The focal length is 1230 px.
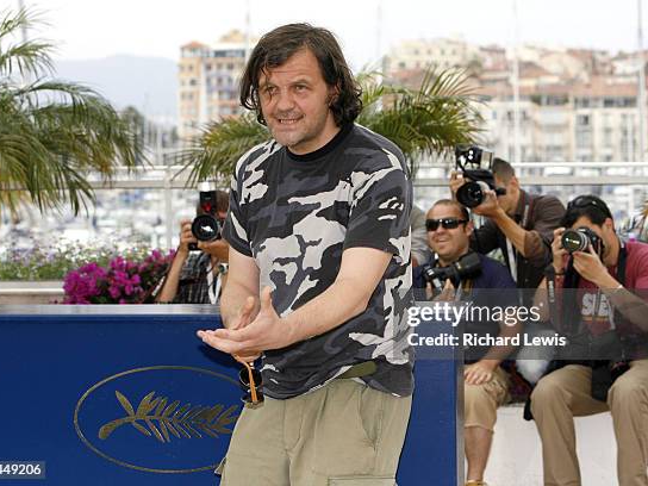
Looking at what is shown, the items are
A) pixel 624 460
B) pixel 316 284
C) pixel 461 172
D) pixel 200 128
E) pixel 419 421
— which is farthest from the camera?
pixel 200 128

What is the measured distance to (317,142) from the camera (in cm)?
283

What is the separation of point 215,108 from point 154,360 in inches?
638

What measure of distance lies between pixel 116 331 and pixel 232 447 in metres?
1.03

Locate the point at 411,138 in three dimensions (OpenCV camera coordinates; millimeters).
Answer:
(516, -615, 7280)

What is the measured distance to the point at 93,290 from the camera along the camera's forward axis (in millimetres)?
6617

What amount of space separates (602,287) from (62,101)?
12.8 ft

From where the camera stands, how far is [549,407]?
5.03 metres

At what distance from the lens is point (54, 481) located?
3854mm

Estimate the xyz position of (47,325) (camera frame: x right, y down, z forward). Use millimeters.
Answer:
(-855, 256, 3815)

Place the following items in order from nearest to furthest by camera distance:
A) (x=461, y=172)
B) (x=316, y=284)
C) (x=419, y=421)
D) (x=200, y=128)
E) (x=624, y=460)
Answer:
1. (x=316, y=284)
2. (x=419, y=421)
3. (x=624, y=460)
4. (x=461, y=172)
5. (x=200, y=128)

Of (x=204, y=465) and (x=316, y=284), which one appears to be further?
(x=204, y=465)

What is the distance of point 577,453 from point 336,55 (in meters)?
2.84

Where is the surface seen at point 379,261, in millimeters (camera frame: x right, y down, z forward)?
(121, 40, 2687)

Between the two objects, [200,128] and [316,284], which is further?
[200,128]

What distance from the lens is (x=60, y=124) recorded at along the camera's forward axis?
7481 millimetres

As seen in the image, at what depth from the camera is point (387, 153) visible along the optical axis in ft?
9.19

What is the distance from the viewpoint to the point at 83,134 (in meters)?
7.63

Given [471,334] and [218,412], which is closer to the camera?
[218,412]

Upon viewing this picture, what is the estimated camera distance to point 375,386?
2.79m

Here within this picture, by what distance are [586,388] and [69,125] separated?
150 inches

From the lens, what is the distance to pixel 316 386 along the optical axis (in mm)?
2795

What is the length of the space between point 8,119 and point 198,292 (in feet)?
6.72
